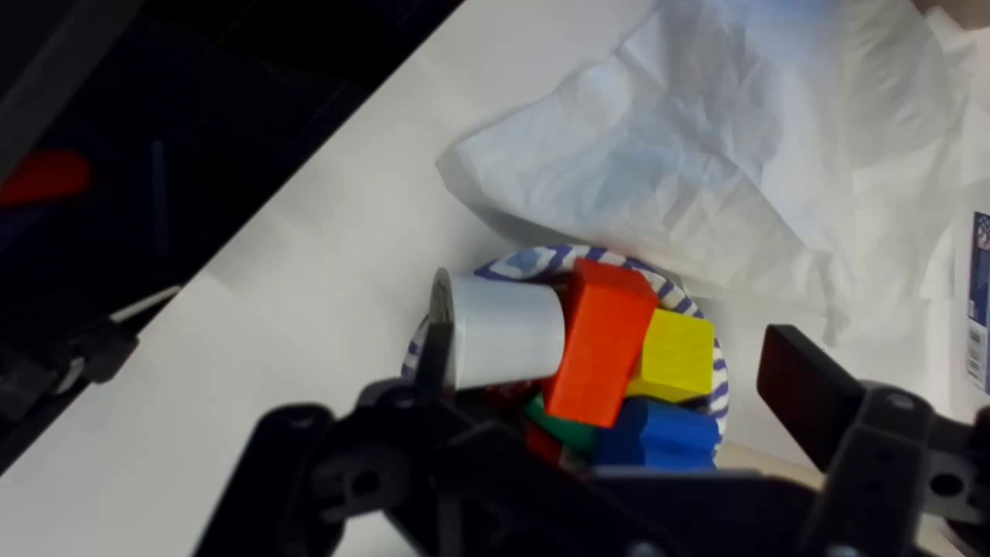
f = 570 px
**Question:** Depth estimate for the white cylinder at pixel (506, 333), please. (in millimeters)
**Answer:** I'd say 195mm.

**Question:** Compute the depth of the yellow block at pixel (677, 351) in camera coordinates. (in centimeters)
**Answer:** Close to 22.4cm.

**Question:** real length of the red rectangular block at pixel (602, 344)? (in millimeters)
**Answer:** It's 62mm long.

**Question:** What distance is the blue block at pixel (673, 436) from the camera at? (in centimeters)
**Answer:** 22.3cm, roughly.

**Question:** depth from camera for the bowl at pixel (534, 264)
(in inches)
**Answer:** 8.8in.

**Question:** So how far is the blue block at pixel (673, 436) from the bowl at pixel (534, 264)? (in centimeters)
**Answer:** 8.7cm or so.

